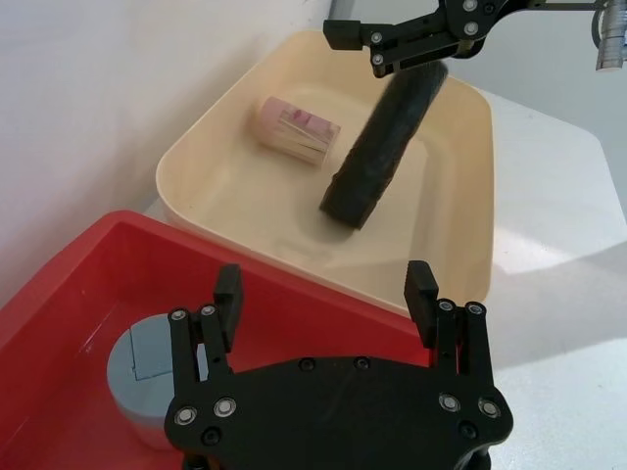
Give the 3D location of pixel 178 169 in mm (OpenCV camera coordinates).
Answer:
(-102, -51, 294)

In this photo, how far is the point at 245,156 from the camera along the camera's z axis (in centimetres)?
40.8

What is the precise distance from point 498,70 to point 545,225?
0.316 m

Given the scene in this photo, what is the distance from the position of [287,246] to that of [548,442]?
0.835ft

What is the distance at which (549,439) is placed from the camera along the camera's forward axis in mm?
285

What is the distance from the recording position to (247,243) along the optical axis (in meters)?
0.344

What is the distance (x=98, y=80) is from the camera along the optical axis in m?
0.247

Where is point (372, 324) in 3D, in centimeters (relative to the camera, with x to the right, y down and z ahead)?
(3.7, 5.4, 23.7)

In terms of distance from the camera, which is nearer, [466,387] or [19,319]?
[466,387]

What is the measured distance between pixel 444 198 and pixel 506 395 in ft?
0.690

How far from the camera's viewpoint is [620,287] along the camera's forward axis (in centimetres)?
40.9

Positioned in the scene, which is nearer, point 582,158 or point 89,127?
point 89,127

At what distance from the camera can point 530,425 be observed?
0.289 m

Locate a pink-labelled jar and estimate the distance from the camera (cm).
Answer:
(290,126), 40.3 cm

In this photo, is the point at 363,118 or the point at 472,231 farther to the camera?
the point at 363,118

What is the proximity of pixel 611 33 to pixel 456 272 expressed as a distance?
0.668ft

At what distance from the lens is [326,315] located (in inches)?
9.55

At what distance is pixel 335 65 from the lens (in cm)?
50.9
